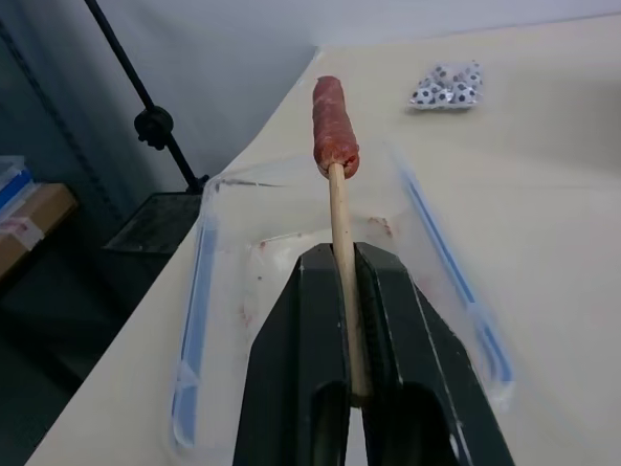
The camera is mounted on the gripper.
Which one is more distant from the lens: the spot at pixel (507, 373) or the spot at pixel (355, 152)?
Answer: It's the spot at pixel (507, 373).
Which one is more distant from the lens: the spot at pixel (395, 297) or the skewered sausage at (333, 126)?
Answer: It's the skewered sausage at (333, 126).
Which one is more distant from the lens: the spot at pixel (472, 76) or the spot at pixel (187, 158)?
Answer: It's the spot at pixel (187, 158).
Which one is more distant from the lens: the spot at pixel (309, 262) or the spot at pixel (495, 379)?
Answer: It's the spot at pixel (495, 379).
